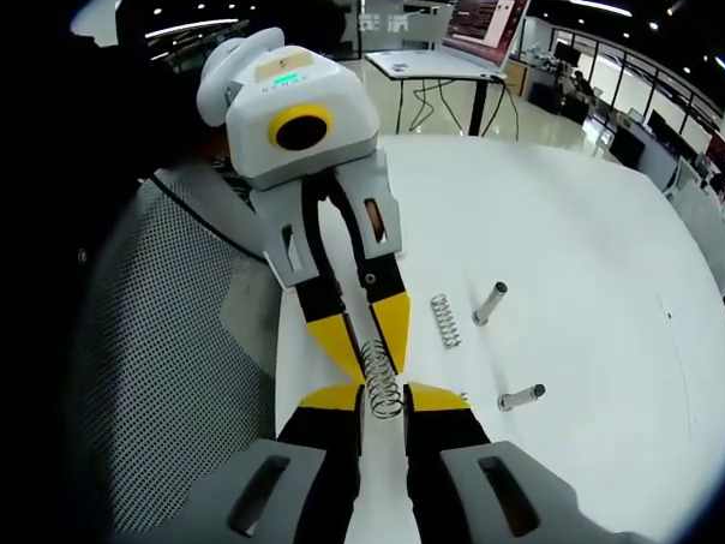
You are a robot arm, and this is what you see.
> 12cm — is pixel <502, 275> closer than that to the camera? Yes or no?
No
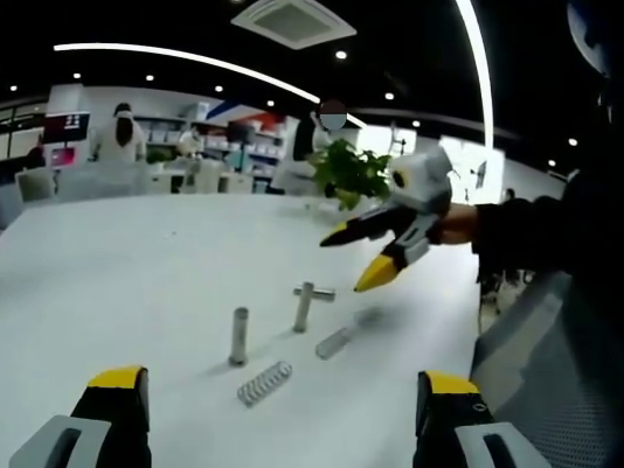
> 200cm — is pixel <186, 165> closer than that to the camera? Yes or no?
No
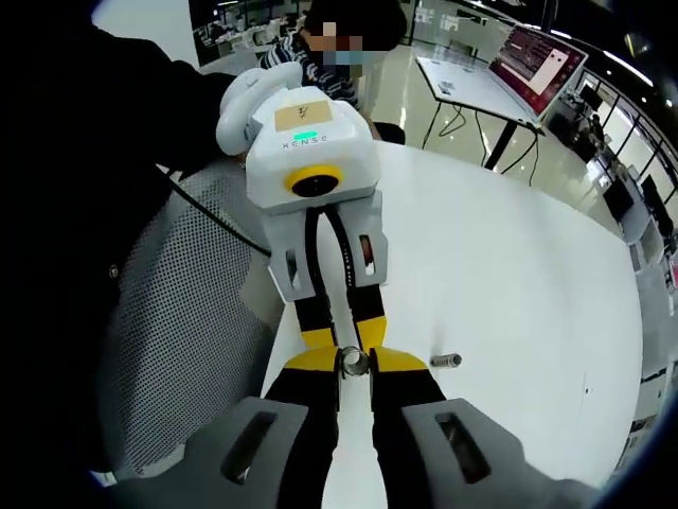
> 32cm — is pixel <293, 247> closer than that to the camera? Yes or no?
Yes
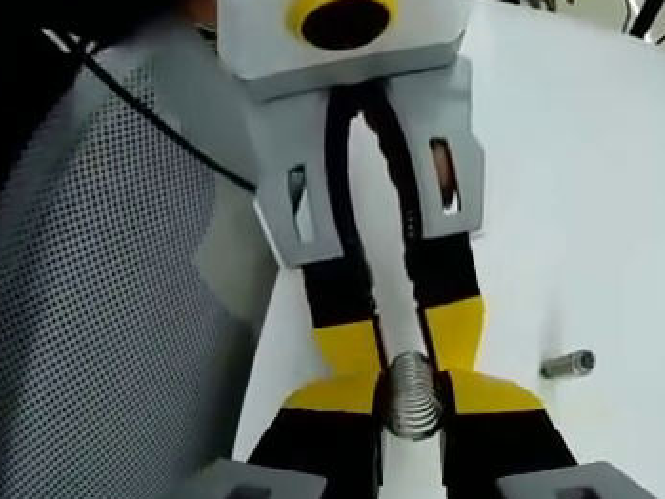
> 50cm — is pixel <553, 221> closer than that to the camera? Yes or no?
Yes
